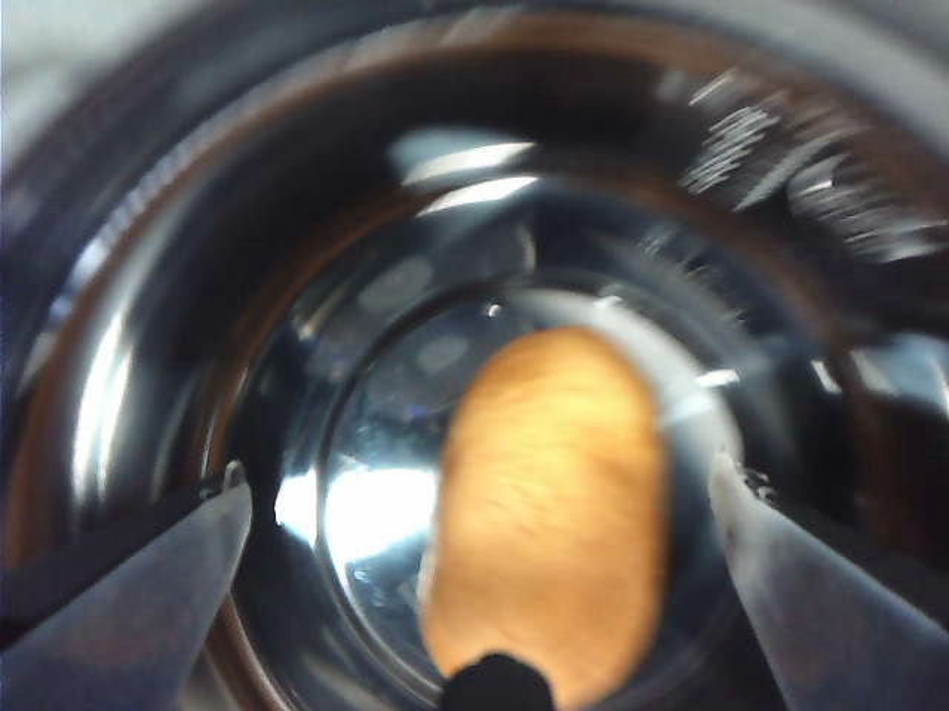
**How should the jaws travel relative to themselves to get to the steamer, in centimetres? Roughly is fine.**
7 centimeters to the left, 3 centimeters up and 4 centimeters forward

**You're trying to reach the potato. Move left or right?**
right

